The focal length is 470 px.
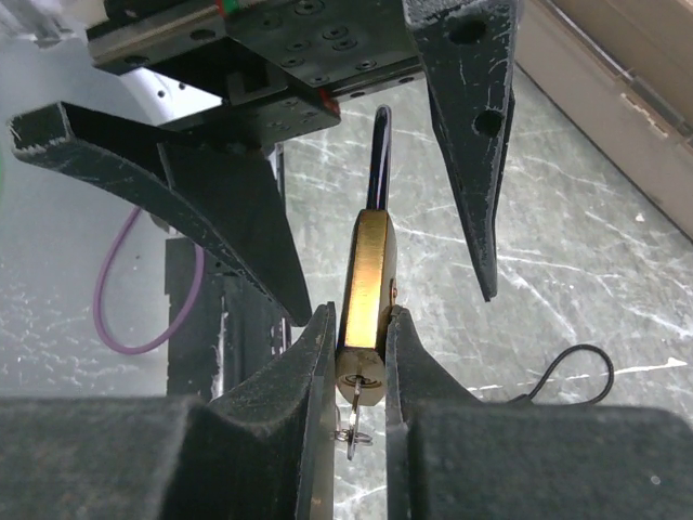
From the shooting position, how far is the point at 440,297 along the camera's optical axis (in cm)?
52.3

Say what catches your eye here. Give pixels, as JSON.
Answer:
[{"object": "key", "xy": [355, 406]}]

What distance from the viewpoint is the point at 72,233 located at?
1.818 feet

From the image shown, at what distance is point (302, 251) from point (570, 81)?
1.282 feet

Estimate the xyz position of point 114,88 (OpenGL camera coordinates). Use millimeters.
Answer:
(-297, 220, -624)

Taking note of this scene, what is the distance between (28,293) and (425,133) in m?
0.490

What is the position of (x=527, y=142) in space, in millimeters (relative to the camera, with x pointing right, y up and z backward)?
(237, 153, -594)

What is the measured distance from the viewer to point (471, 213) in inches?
5.71

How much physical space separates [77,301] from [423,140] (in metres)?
0.441

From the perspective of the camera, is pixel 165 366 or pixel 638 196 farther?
pixel 638 196

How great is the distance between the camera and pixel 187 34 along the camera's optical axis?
11.6cm

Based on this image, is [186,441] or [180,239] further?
[180,239]

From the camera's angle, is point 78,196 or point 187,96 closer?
point 187,96

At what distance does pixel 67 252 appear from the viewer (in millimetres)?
546

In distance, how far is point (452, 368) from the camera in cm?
49.6

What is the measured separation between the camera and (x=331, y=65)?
0.448ft

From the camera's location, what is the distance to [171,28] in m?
0.115

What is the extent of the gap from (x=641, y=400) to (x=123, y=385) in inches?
21.36
